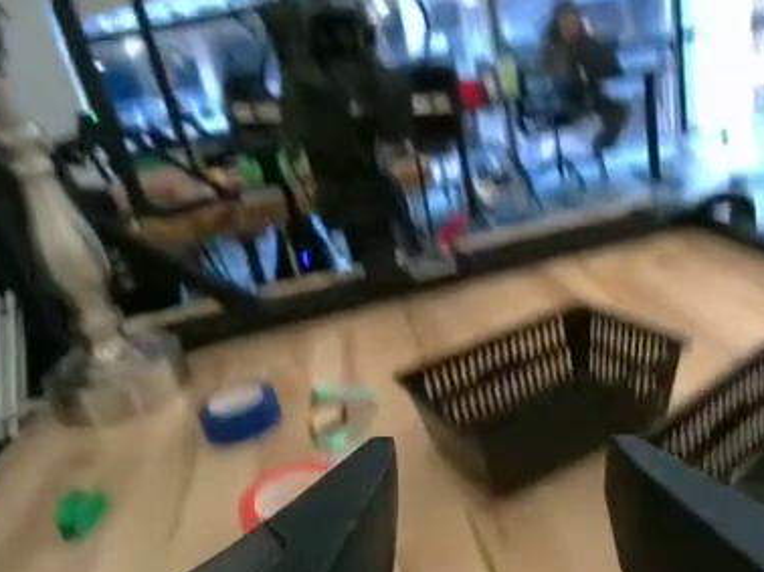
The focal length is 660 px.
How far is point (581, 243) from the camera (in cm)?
76.0
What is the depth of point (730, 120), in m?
3.861
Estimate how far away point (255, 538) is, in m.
0.071
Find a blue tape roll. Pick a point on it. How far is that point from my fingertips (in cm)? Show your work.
Where the fingertips would meet: at (518, 475), depth ≈ 10.9 cm
Blue tape roll: at (243, 411), depth ≈ 49.7 cm
Ahead = object depth − fingertip depth = 49.7 − 10.9 = 38.8 cm
Right of the fingertips ≈ -17.0 cm
Down from the fingertips ≈ 1.8 cm
Total distance = √(ahead² + right² + down²) = √(38.8² + (-17.0)² + 1.8²) = 42.4 cm
